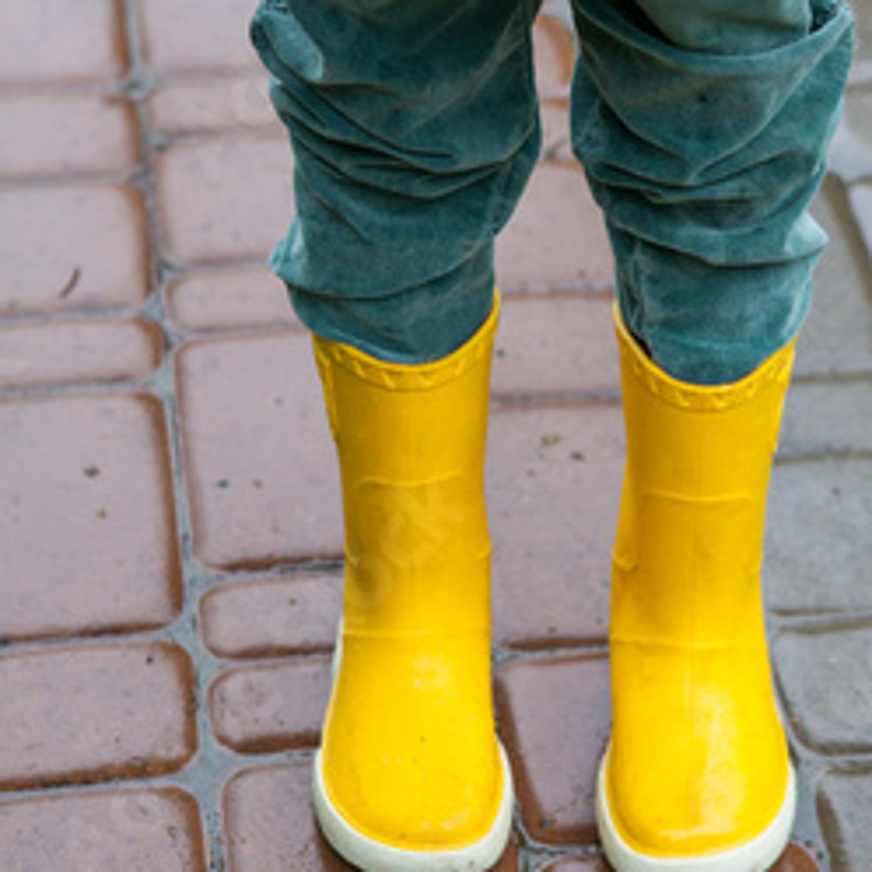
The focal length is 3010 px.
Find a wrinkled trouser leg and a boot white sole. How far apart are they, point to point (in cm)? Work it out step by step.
Wrinkled trouser leg: pixel (386, 89), depth ≈ 115.4 cm
Boot white sole: pixel (695, 863), depth ≈ 131.0 cm
Gap in the image plane ≈ 34.3 cm
Depth gap = 131.0 - 115.4 = 15.6 cm
Straight-line distance = √(gap in the image plane² + depth gap²) = √(34.3² + 15.6²) = 37.7 cm
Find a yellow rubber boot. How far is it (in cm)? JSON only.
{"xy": [411, 618], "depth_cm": 132.7}
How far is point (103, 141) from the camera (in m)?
1.729
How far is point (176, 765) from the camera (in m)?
1.367
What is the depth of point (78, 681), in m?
1.402
